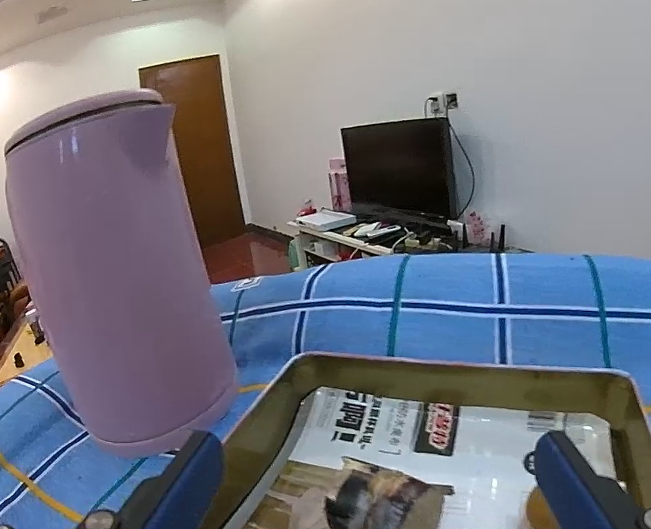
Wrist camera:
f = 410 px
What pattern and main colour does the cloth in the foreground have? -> Blue with a striped check pattern
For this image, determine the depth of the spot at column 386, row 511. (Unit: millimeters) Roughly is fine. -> The depth is 140 mm.
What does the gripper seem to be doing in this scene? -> It seems to be reaching over an open tin, perhaps to pick something up or put something in.
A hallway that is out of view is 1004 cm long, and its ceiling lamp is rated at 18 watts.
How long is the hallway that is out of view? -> The hallway is 1004 cm long.
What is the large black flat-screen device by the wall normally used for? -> It is normally used for watching programmes or showing images.
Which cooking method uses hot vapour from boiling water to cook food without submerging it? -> Steaming
